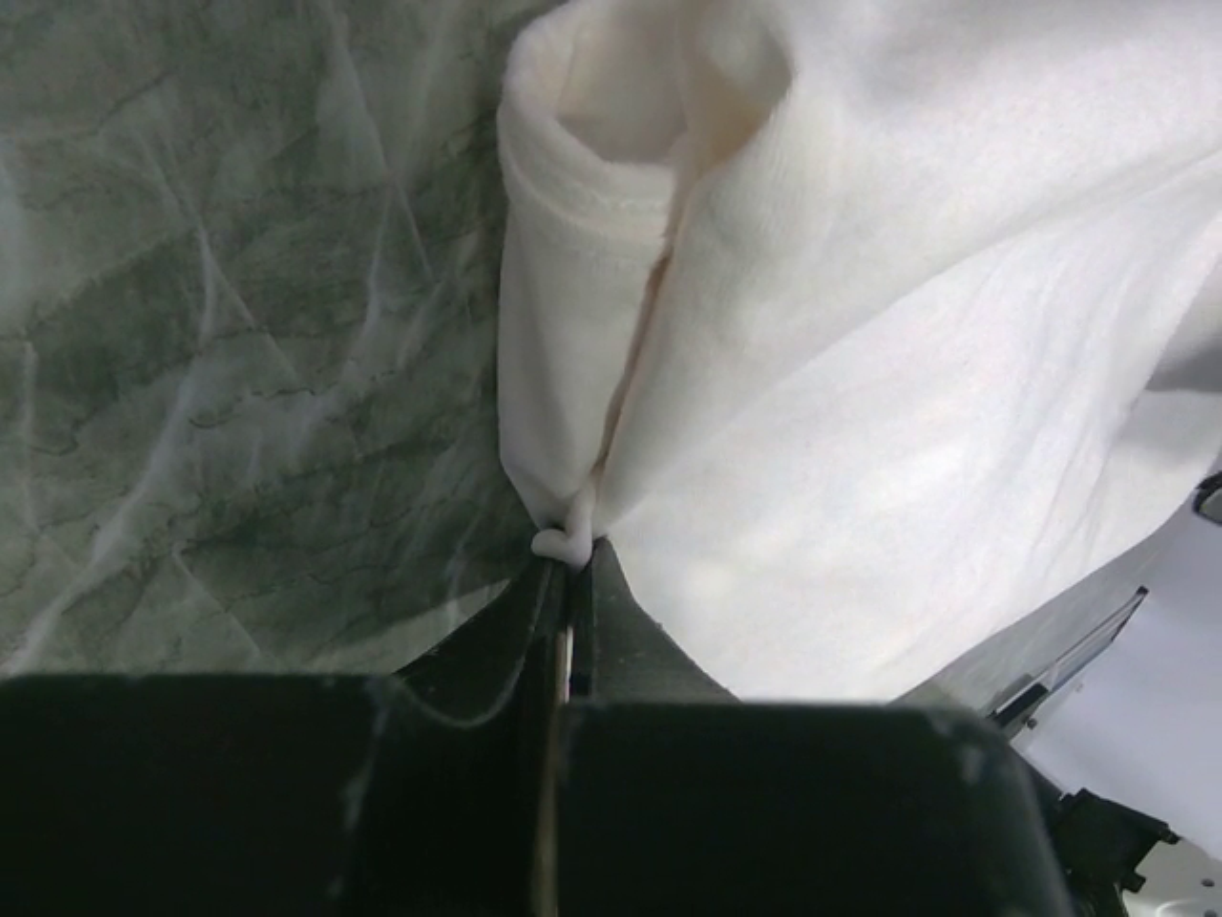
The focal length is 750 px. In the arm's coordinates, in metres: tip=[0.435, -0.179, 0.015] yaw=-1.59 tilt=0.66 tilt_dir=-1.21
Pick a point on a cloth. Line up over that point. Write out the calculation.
Cloth: pixel (863, 304)
Going straight down, the gripper lands at: (564, 537)
Gap right in the image ≈ 0.041 m
Gap up in the image ≈ 0.051 m
Image right, in the arm's axes = (cos(yaw), sin(yaw)) = (cos(-1.59), sin(-1.59)) = (-0.019, -1.000)
Image up, in the arm's axes = (-sin(yaw), cos(yaw)) = (1.000, -0.019)
Move = gap right · image right + gap up · image up = 0.041 · (-0.019, -1.000) + 0.051 · (1.000, -0.019) = (0.050, -0.042) m
New position = tip + move = (0.435, -0.179) + (0.050, -0.042) = (0.485, -0.221) m
Length of the move = √(0.050² + (-0.042)²) = 0.065 m
Lined up already (within 0.02 m)? 0.065 ≥ 0.02, so no
